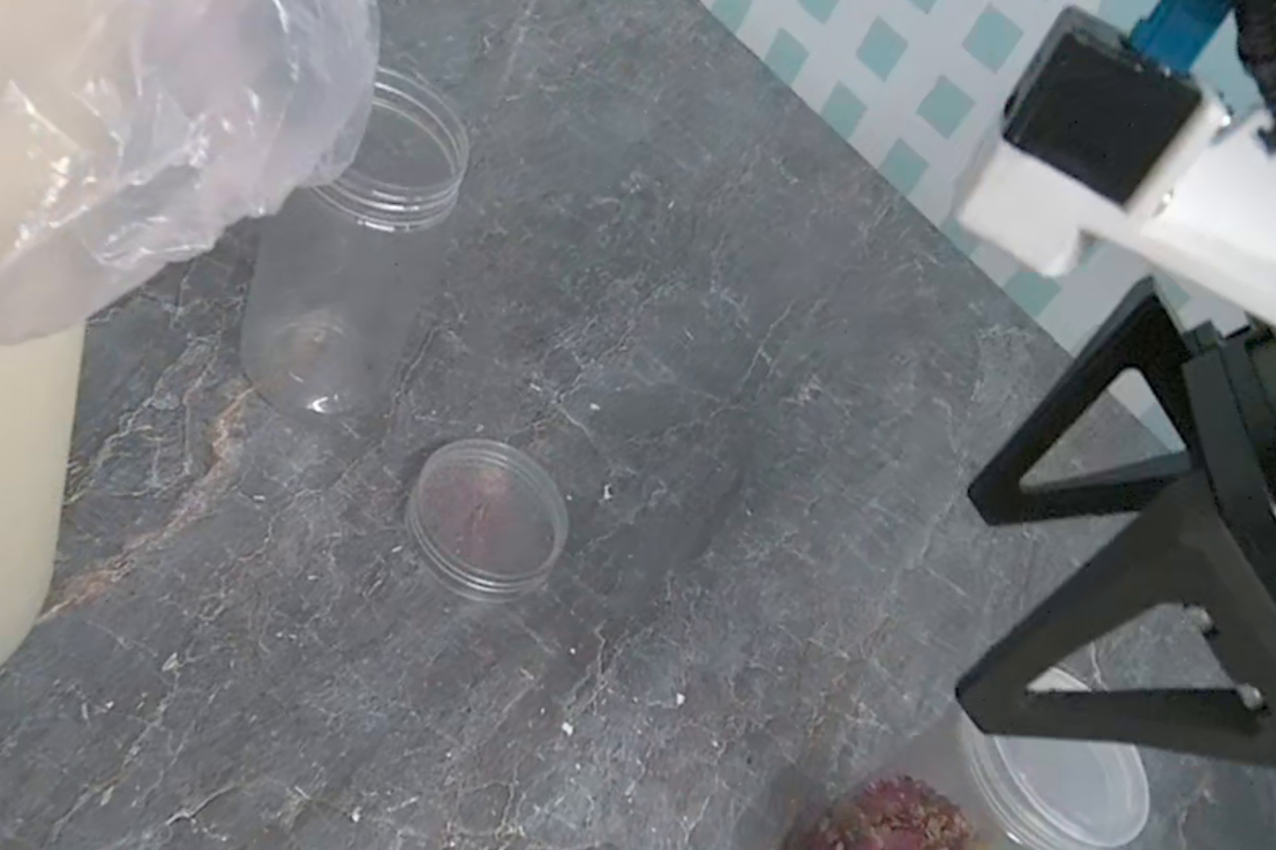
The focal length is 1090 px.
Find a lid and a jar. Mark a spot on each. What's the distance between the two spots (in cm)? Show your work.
Lid: at (1069, 792), depth ~ 31.2 cm
Jar: at (971, 819), depth ~ 32.4 cm
Difference in the image plane ~ 2.5 cm
Depth difference = 32.4 - 31.2 = 1.2 cm
Straight-line distance = sqrt(difference in the image plane**2 + depth difference**2) = sqrt(2.5**2 + 1.2**2) = 2.8 cm
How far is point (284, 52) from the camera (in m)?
0.166
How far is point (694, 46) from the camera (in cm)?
74.0
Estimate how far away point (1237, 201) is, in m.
0.211
